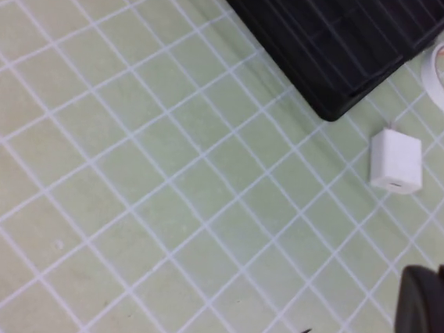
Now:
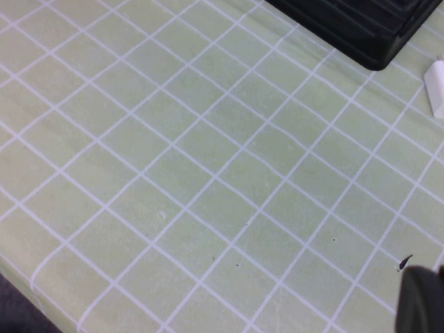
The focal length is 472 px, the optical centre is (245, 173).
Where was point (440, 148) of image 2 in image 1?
[367, 219]
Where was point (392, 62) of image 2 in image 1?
[345, 115]
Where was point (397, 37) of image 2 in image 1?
[354, 96]
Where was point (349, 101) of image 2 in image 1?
[292, 149]
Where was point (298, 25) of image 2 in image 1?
[262, 49]
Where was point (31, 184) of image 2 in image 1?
out of view
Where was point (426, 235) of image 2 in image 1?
[329, 310]
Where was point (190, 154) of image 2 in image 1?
[108, 177]
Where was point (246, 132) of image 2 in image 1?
[177, 163]
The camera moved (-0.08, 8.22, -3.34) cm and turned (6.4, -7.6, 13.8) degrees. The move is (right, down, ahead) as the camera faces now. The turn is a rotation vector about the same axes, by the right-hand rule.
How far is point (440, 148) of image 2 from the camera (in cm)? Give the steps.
In image 1: (367, 219)
Lens distortion: small
Without the rotation = (367, 219) rotated by (-6.4, 7.6, -13.8) degrees = (453, 236)
Shift in y = 236 - 148 = 88 px
Pixels from centre = 236 - 173 = 63 px
Depth = (focal length × move down - pixels from centre × move ahead) / shift = (472 × 8.22 - 63 × (-3.34)) / 88 = (3879.84 - (-210.42)) / 88 = 4090.26 / 88 = 46.5 cm
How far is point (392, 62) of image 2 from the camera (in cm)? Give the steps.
In image 1: (345, 115)
Lens distortion: small
Without the rotation = (345, 115) rotated by (-6.4, 7.6, -13.8) degrees = (400, 136)
Shift in y = 136 - 62 = 74 px
Pixels from centre = 136 - 173 = -37 px
Depth = (focal length × move down - pixels from centre × move ahead) / shift = (472 × 8.22 - (-37) × (-3.34)) / 74 = (3879.84 - 123.58) / 74 = 3756.26 / 74 = 50.8 cm
